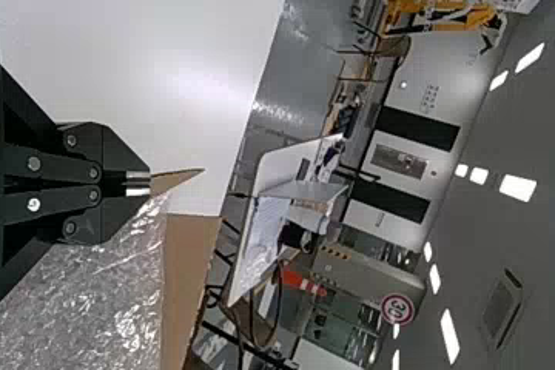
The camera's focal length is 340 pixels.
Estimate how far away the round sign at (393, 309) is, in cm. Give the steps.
True size ≈ 43.6 cm
Opposite edges: (381, 309), (413, 309)
Size in the image = 413 - 381 = 32 px
Distance = focal length · true size / size in the image = 340 · 43.6 / 32 = 463.2 cm
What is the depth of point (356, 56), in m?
4.748
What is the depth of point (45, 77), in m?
0.274
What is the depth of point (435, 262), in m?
7.655
